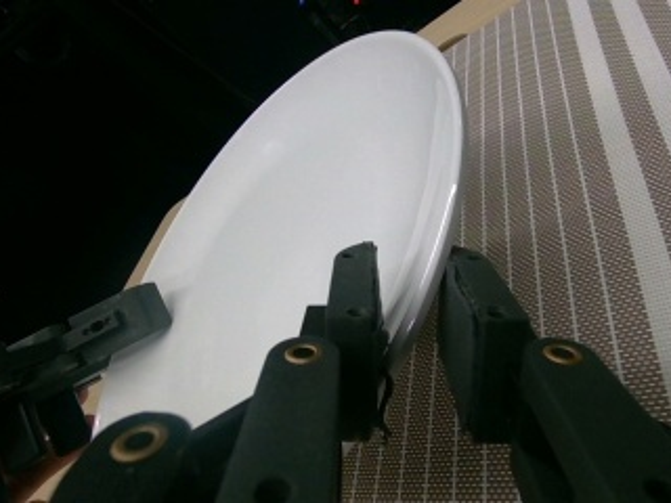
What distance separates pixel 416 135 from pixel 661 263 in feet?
0.334

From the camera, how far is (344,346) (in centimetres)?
7.7

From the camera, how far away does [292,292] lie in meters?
0.201

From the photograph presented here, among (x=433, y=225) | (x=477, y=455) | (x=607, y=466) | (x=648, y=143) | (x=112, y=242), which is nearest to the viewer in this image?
(x=607, y=466)

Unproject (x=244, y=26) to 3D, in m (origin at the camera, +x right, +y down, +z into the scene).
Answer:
(-0.368, -0.919, 1.878)

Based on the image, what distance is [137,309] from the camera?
0.729 ft

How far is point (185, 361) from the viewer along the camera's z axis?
0.215 m

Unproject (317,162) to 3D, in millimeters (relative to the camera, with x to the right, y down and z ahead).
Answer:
(-8, -43, 220)

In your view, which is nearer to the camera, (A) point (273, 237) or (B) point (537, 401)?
(B) point (537, 401)

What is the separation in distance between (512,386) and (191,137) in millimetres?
1940

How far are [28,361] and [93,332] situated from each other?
0.026 metres

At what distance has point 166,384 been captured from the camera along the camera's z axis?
209 mm

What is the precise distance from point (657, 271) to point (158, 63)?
6.336 ft

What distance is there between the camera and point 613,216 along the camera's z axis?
0.182 metres

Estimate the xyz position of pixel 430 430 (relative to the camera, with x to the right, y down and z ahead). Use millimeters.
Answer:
(40, 75, 188)

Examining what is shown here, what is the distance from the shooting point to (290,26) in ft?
6.424

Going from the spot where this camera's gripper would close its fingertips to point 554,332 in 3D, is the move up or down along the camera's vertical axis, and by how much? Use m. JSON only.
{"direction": "down", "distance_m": 0.023}

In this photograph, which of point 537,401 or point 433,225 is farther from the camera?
point 433,225

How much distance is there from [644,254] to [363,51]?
0.461ft

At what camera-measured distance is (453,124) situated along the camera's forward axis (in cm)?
10.7

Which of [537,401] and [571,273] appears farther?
[571,273]

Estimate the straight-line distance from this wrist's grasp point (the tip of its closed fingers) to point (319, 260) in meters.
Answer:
0.088

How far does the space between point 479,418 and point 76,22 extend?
1.969 meters

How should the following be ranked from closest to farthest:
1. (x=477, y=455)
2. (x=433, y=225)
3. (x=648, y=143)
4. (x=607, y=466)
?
(x=607, y=466), (x=433, y=225), (x=477, y=455), (x=648, y=143)

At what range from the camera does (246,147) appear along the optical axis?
255mm

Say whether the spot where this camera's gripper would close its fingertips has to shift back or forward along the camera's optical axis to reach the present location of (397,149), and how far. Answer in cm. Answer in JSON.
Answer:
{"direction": "forward", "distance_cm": 6.3}

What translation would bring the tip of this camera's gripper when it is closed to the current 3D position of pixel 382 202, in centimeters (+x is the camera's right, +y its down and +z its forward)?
(0.1, -2.7, 6.3)
